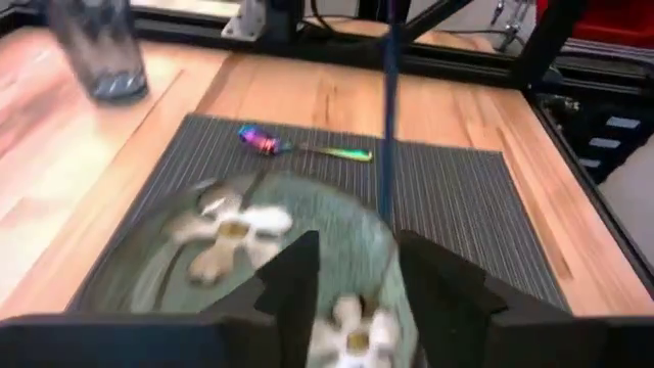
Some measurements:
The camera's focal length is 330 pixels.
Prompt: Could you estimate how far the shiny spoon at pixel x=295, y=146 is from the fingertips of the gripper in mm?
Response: 256 mm.

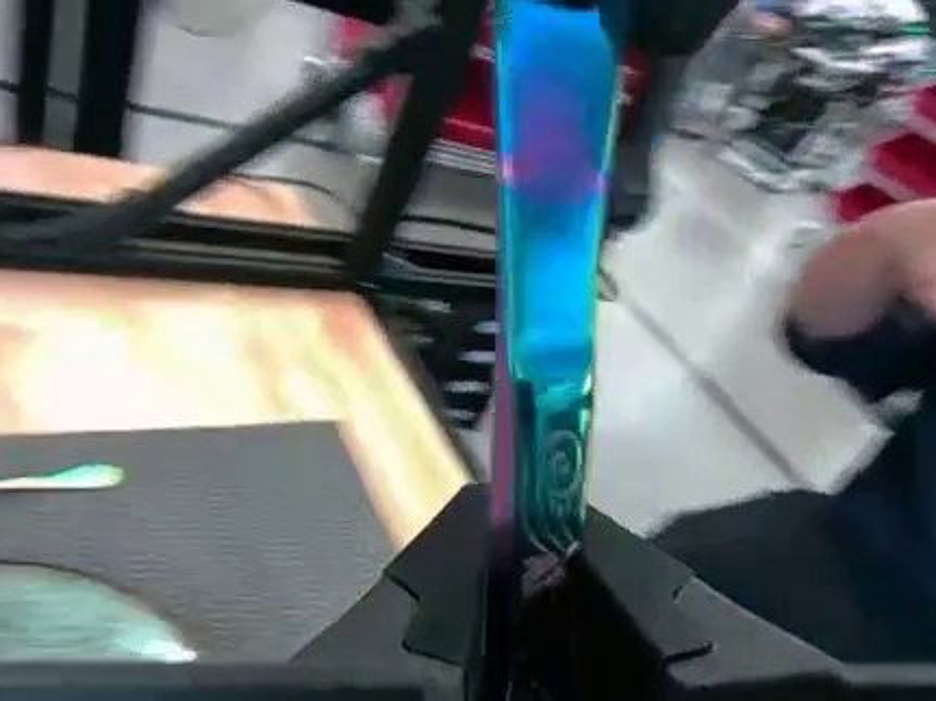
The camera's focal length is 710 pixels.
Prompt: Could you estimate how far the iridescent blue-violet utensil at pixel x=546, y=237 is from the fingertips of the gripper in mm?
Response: 52 mm.

